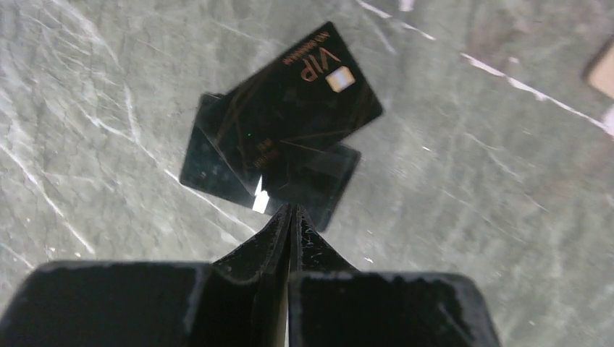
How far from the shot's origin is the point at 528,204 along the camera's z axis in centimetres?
18.0

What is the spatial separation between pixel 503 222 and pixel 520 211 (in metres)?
0.011

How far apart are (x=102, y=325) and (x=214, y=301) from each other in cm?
1.2

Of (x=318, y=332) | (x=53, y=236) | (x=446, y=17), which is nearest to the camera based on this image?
(x=318, y=332)

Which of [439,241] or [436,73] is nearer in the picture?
[436,73]

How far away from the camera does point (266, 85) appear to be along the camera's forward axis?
0.524 ft

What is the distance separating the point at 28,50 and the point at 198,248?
0.137m

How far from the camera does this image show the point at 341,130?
0.545 feet

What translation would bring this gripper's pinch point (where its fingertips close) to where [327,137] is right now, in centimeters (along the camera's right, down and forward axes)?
(1.8, -3.8, 1.8)

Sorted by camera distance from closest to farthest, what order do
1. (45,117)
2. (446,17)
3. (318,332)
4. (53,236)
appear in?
(318,332) < (446,17) < (45,117) < (53,236)

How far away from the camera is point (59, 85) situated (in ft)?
0.534

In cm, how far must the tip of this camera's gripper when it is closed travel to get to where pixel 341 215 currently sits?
4.4

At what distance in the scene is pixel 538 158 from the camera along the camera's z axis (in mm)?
170

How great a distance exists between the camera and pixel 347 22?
0.492 ft

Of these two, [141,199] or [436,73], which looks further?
[141,199]

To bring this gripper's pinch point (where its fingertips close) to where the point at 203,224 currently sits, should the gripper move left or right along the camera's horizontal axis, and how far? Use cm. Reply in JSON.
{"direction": "left", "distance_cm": 5.6}

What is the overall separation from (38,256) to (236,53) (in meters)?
0.183

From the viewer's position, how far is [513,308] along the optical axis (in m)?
0.205

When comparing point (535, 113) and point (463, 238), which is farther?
point (463, 238)

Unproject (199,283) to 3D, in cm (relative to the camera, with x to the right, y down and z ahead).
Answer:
(-1.2, 1.2, 3.4)

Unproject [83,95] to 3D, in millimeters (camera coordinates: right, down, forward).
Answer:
(-118, -42, 164)

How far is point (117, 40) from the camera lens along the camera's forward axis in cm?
15.5

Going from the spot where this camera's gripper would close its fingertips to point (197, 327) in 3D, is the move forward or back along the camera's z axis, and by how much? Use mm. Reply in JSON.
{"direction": "back", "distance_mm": 116}

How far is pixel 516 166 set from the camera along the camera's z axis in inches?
6.78

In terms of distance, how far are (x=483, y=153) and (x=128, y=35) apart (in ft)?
0.640

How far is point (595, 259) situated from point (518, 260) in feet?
0.154

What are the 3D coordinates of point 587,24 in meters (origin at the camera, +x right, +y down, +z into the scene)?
(0.134, -0.072, 0.148)
